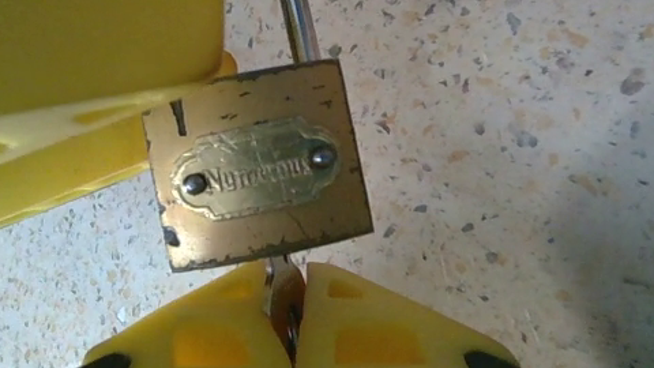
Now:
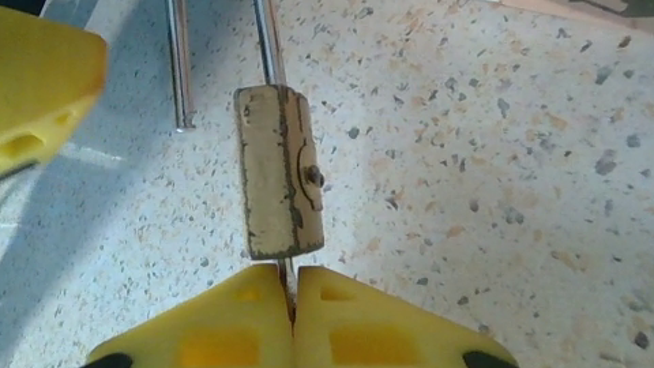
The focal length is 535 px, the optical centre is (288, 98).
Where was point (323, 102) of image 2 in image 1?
hidden
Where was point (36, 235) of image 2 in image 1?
out of view
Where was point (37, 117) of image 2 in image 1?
moved
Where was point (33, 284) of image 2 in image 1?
out of view
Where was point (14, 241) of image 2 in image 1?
out of view
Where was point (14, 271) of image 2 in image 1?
out of view
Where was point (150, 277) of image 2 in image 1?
[96, 208]
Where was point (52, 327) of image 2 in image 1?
out of view
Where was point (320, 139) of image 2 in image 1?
hidden
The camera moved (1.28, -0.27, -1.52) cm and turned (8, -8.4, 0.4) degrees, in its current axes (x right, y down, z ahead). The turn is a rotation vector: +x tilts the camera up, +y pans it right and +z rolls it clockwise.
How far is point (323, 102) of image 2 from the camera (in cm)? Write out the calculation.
Same point in image 1: hidden, so can't triangulate
Depth ≈ 15.6 cm
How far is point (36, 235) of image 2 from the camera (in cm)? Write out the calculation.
Same point in image 1: out of view, so can't triangulate
Depth ≈ 32.7 cm
